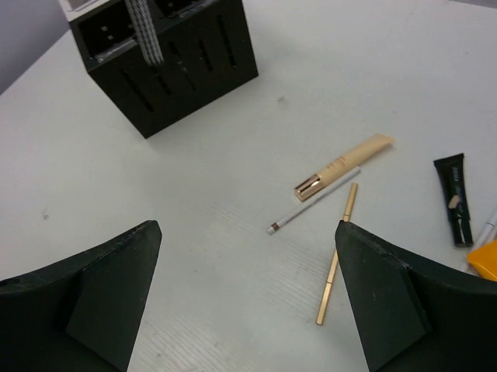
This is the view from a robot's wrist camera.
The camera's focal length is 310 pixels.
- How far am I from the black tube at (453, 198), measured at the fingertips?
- 25.2 cm
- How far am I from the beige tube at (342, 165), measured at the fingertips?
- 22.0 cm
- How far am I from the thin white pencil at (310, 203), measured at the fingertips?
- 20.1 cm
